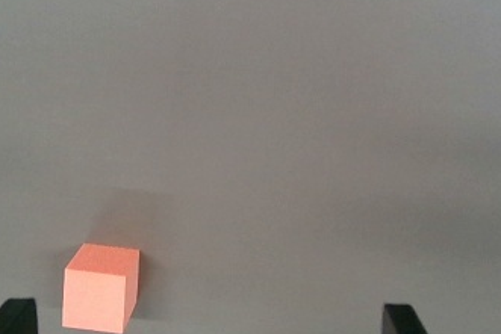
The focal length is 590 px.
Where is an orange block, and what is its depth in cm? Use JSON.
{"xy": [100, 295], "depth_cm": 56.4}
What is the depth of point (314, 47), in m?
0.565
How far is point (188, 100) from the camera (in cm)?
58.0
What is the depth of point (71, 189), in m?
0.604
